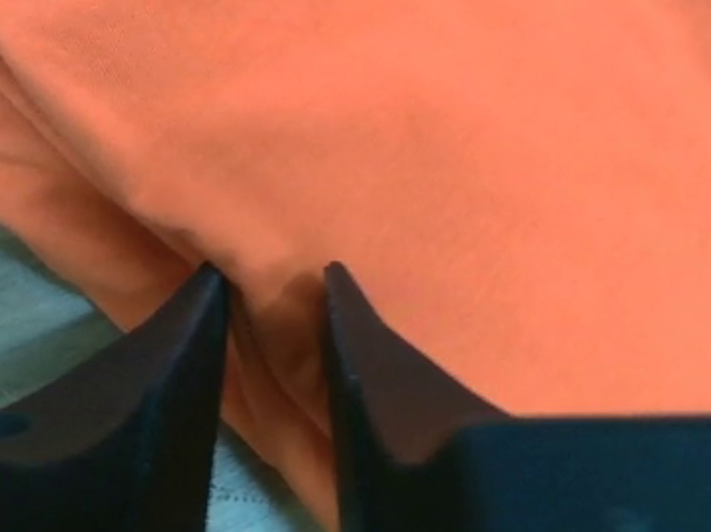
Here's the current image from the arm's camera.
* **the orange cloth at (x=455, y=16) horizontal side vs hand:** right
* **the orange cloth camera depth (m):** 0.165
